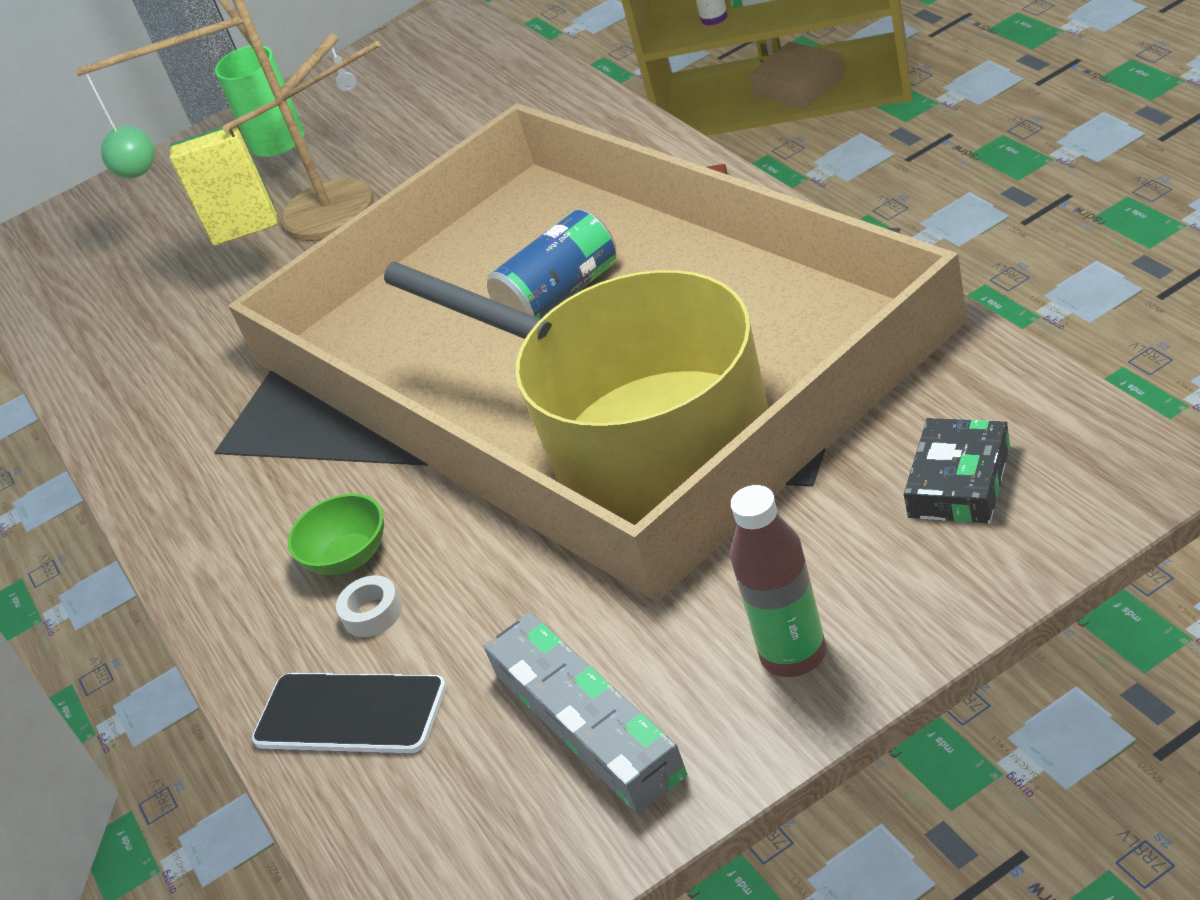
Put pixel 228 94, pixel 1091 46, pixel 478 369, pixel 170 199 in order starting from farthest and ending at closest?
pixel 1091 46
pixel 170 199
pixel 228 94
pixel 478 369

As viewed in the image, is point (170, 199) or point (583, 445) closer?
point (583, 445)

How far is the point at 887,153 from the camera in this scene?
326.6cm

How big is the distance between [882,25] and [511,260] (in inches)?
88.97

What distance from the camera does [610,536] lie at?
1.314m

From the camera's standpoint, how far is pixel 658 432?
1324 mm

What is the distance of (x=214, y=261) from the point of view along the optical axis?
1.896 m

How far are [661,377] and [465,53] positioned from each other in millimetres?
771

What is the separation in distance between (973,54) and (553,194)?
191.4cm

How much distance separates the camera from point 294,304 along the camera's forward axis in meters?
1.718

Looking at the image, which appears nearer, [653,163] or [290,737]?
[290,737]

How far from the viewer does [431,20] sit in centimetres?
221.6

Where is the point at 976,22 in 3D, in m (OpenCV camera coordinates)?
(0.798, -0.906, 3.546)

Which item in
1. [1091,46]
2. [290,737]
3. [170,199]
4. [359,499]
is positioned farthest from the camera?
[1091,46]

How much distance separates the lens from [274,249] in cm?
188.2

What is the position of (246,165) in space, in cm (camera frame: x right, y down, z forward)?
(-36.3, -29.2, 171.5)

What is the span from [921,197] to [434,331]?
168.0cm

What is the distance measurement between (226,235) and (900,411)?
29.82 inches

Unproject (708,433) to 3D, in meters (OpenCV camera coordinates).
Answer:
(0.087, -0.013, 1.343)

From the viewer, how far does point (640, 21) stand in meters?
3.384

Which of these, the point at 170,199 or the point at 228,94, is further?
the point at 170,199

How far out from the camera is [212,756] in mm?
2529

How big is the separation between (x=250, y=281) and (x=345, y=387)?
34.1cm
